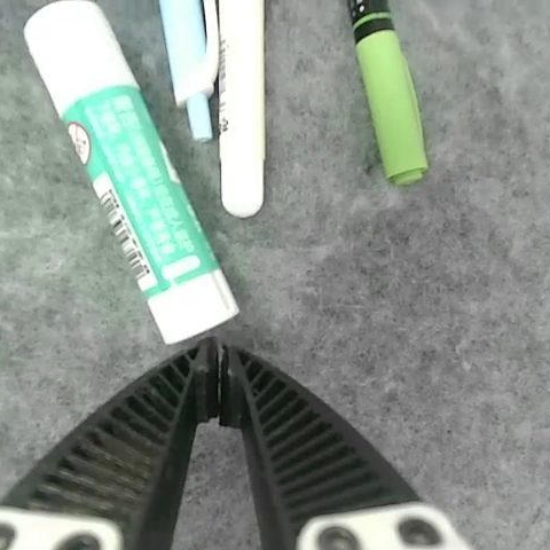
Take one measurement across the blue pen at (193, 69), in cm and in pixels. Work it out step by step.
True size ≈ 1.2 cm
Edge pixels: (171, 71), (217, 68)
Apparent size = √((217 - 171)² + (71 - 68)²) = 46 px
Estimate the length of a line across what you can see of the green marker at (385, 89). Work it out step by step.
True size ≈ 1.3 cm
Edge pixels: (365, 95), (414, 83)
Apparent size = √((414 - 365)² + (95 - 83)²) = 50 px
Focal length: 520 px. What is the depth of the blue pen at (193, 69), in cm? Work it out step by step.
Distance from the camera = focal length × true size / apparent size = 520 × 1.2 / 46 = 13.6 cm
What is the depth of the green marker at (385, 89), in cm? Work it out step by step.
Distance from the camera = focal length × true size / apparent size = 520 × 1.3 / 50 = 13.5 cm
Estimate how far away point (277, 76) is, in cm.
14.7
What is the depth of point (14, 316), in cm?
12.9
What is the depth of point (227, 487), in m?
0.137
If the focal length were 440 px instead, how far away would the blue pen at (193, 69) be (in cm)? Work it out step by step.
Distance from the camera = focal length × true size / apparent size = 440 × 1.2 / 46 = 11.5 cm
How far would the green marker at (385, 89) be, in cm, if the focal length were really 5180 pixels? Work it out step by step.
Distance from the camera = focal length × true size / apparent size = 5180 × 1.3 / 50 = 134.7 cm
